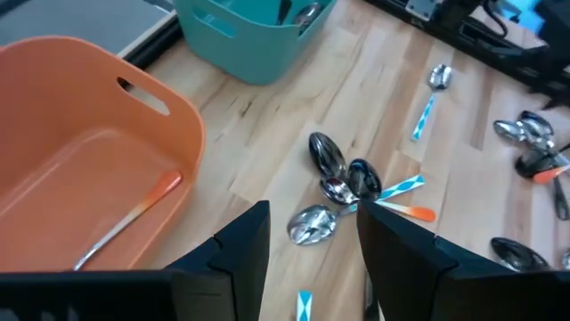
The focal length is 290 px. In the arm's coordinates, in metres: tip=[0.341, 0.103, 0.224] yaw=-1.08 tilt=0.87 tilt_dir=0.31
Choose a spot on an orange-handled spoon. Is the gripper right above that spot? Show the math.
Orange-handled spoon: pixel (133, 216)
Spot straight below the gripper: (254, 283)
Offset right in the image ≈ -0.133 m
Offset up in the image ≈ 0.062 m
Image right, in the arm's axes = (cos(yaw), sin(yaw)) = (cos(-1.08), sin(-1.08)) = (0.471, -0.882)
Image up, in the arm's axes = (-sin(yaw), cos(yaw)) = (0.882, 0.471)
Move = offset right × image right + offset up × image up = -0.133 × (0.471, -0.882) + 0.062 × (0.882, 0.471) = (-0.008, 0.147) m
Target = tip + move = (0.341, 0.103) + (-0.008, 0.147) = (0.333, 0.250) m
Length of the move = √((-0.008)² + 0.147²) = 0.147 m
Lined up (within 0.02 m)? 0.147 ≥ 0.02, so no
